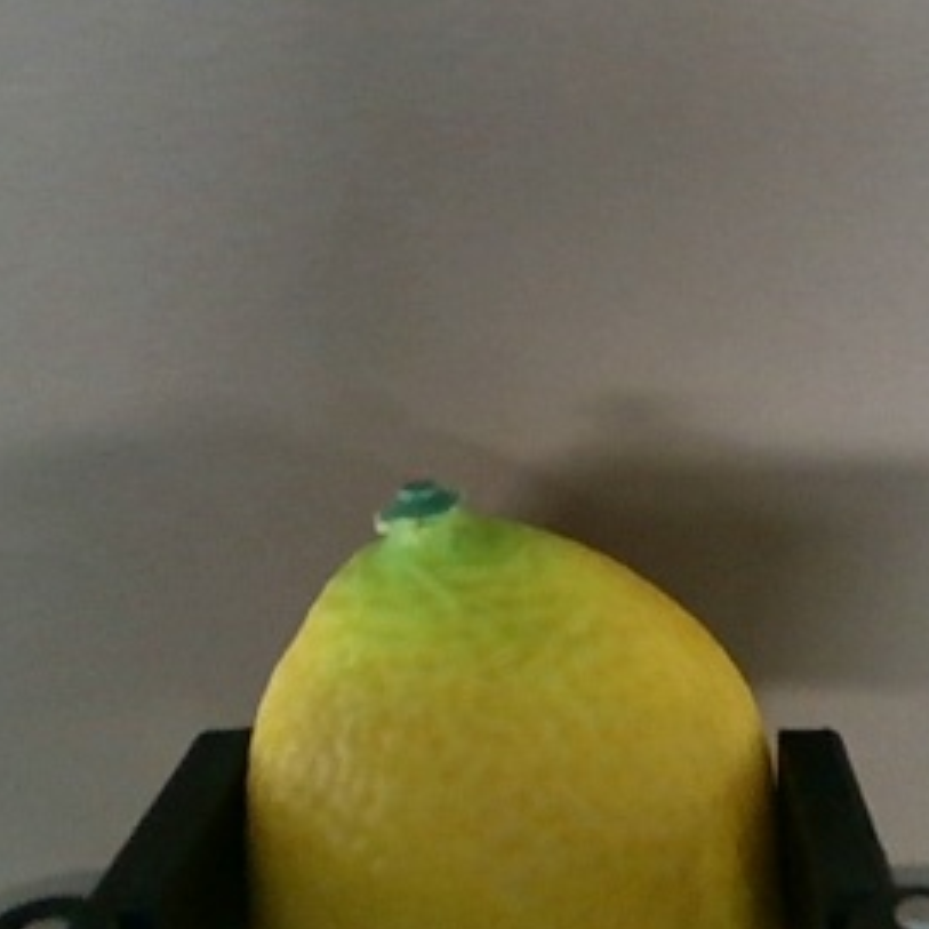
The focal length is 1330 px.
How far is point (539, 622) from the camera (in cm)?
13.4
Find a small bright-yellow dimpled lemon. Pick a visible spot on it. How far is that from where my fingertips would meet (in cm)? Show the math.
Where the fingertips would meet: pixel (521, 779), depth ~ 16.4 cm
Small bright-yellow dimpled lemon: pixel (512, 779), depth ~ 12.2 cm
Forward = object depth - fingertip depth = 12.2 - 16.4 = -4.2 cm
Right of the fingertips ~ 0.2 cm
Down from the fingertips ~ -1.5 cm
Distance = sqrt(forward**2 + right**2 + down**2) = sqrt((-4.2)**2 + 0.2**2 + (-1.5)**2) = 4.5 cm
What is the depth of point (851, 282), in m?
0.152
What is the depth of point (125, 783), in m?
0.202
